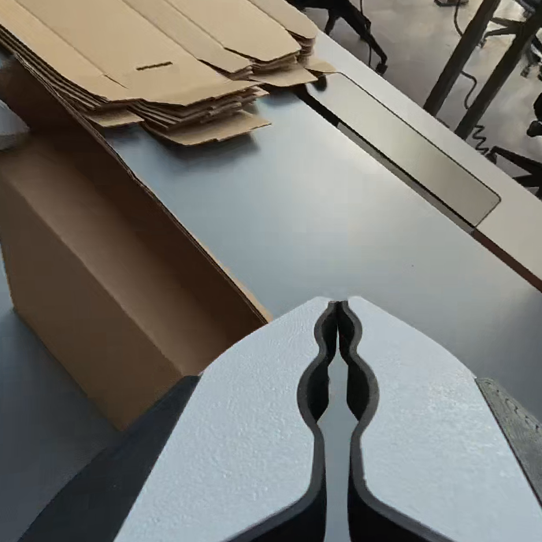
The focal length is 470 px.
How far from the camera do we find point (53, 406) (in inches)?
9.29

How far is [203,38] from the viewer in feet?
1.676

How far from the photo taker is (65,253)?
18.3cm

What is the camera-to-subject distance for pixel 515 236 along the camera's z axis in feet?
1.576

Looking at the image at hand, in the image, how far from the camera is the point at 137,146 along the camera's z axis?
391 mm

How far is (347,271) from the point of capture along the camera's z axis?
1.194ft

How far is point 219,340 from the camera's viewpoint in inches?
6.45

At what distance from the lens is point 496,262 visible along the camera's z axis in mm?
436

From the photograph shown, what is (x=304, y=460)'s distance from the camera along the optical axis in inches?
2.89
